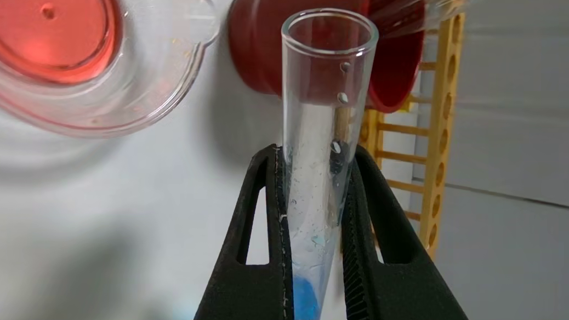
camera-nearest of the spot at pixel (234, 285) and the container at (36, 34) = spot at pixel (234, 285)
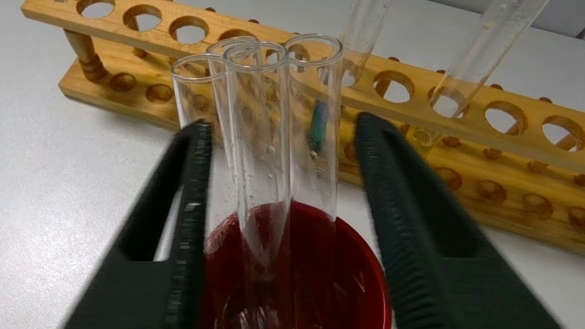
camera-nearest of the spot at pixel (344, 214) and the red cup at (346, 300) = red cup at (346, 300)
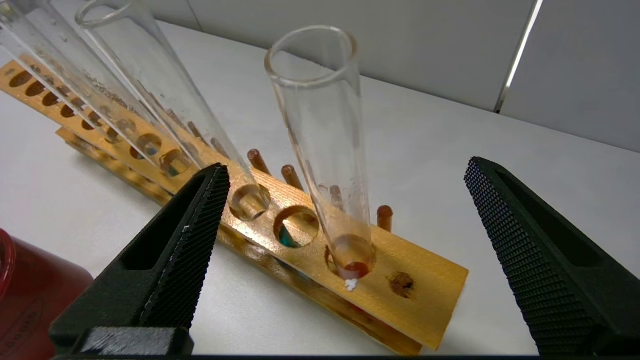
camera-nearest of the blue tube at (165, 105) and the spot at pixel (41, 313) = blue tube at (165, 105)
